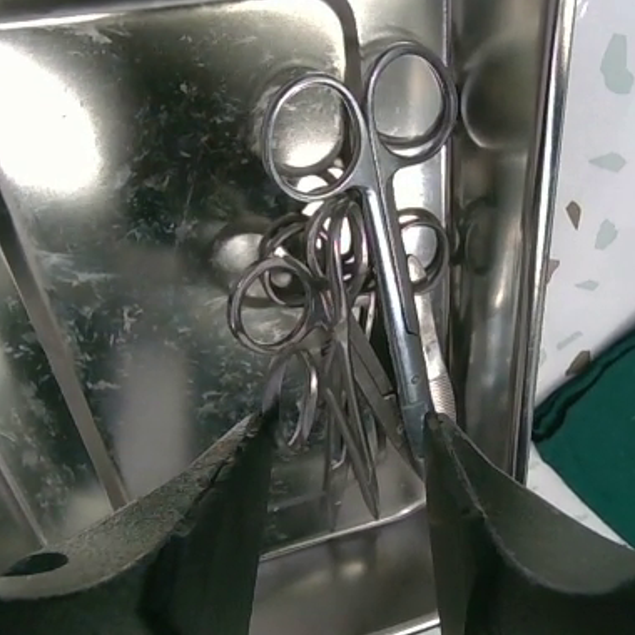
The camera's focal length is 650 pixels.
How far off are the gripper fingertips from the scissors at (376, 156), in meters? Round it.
About 0.07 meters from the scissors at (376, 156).
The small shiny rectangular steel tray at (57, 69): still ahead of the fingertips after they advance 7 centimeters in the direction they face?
no
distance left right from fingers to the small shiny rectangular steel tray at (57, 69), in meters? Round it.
Approximately 0.06 meters left.
